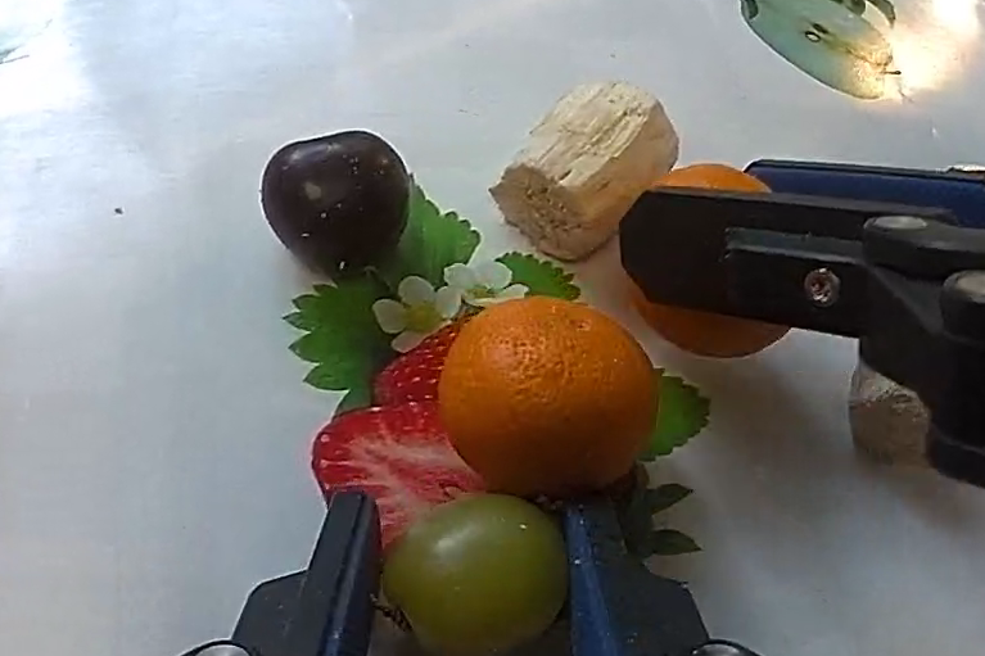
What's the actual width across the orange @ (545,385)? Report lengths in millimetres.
35 mm
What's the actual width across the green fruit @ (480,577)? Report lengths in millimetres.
25 mm
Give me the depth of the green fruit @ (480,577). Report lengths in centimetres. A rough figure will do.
11 cm
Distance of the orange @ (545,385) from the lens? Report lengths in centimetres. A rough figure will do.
12 cm
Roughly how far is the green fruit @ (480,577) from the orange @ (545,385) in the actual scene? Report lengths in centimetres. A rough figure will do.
3 cm
